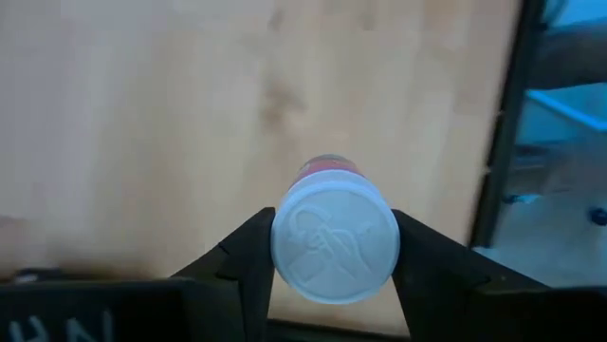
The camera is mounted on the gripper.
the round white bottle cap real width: 1.5 inches
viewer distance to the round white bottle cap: 3.5 inches
